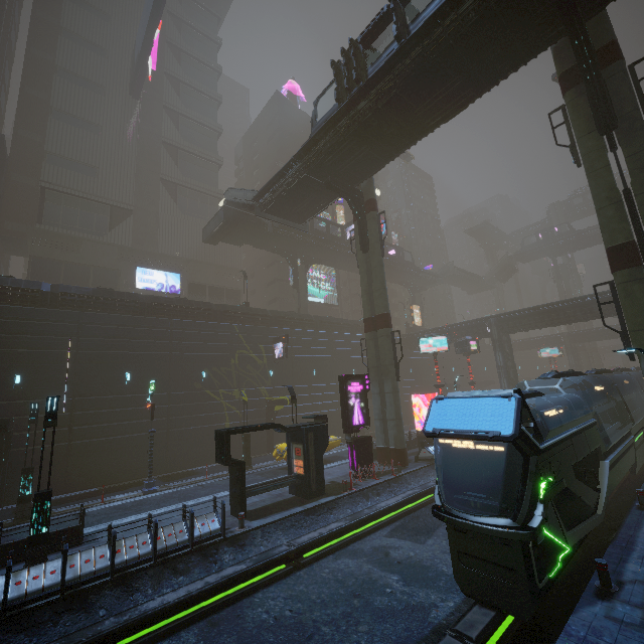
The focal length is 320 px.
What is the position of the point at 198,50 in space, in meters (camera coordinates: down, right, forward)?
(-45.14, -20.52, 53.59)

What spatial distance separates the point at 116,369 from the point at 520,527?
25.5 meters

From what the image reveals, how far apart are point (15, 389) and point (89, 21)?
50582mm

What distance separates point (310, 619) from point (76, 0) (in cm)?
6844

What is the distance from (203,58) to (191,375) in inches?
2176

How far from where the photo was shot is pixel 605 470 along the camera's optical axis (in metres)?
11.4

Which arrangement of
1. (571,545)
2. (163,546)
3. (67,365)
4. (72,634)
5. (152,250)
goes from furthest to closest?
1. (152,250)
2. (67,365)
3. (163,546)
4. (571,545)
5. (72,634)

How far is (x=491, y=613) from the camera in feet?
25.5

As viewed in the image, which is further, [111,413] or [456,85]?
[111,413]

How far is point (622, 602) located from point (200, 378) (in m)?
26.4

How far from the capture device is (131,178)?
4175cm

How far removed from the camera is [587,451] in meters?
10.6

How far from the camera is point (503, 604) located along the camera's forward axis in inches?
300

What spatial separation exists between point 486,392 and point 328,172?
18.9 metres

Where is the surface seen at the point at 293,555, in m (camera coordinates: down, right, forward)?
(8.64, -1.06, 11.89)

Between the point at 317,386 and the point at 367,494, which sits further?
the point at 317,386

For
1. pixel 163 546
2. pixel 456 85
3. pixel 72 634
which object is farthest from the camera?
pixel 456 85

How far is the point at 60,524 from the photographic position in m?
14.9

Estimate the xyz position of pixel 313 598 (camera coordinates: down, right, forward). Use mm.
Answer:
(8578, -266, 10000)

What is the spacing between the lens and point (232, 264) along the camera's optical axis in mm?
48688

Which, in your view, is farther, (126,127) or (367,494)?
(126,127)

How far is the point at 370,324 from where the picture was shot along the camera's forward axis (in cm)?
2342

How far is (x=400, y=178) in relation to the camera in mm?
76625
